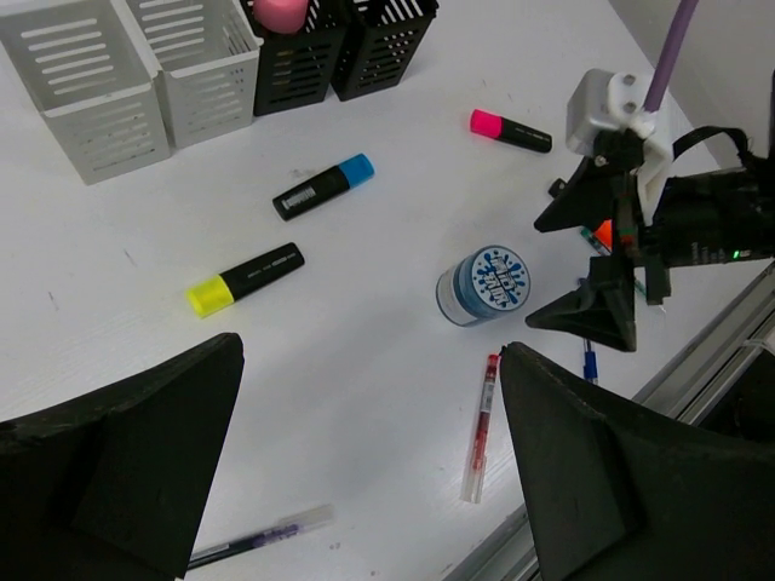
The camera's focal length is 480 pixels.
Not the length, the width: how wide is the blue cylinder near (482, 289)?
2.4 inches

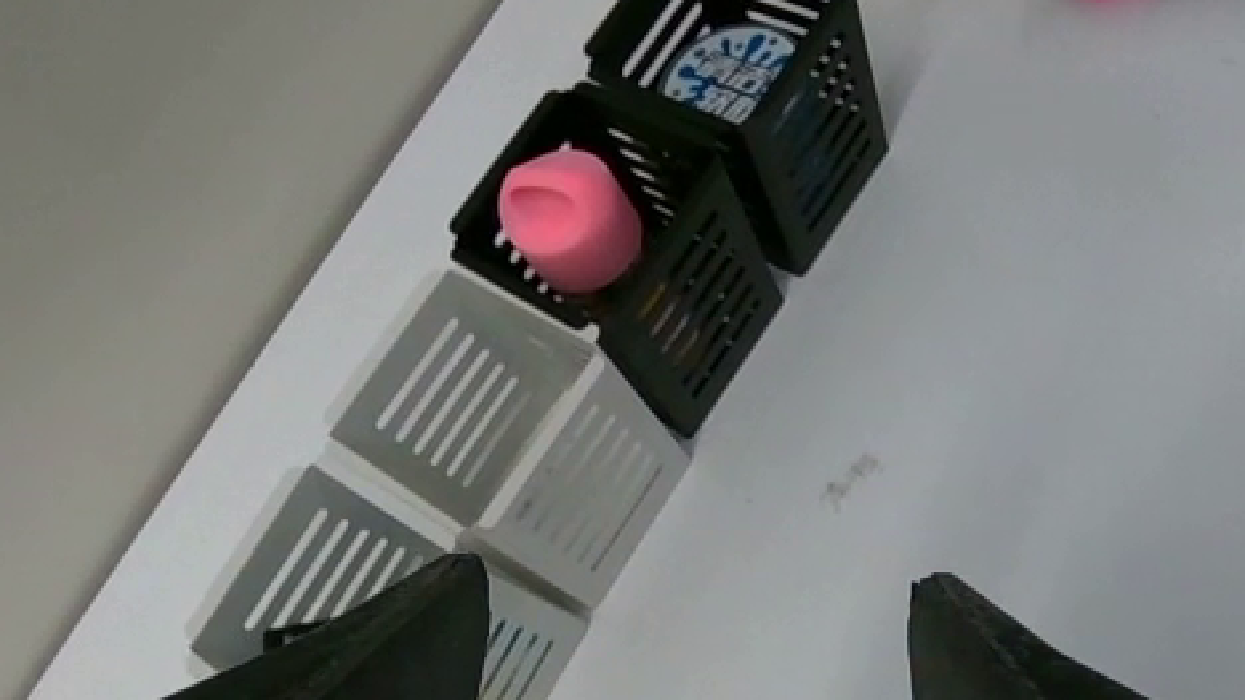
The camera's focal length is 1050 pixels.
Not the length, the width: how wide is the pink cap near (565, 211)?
1.6 inches

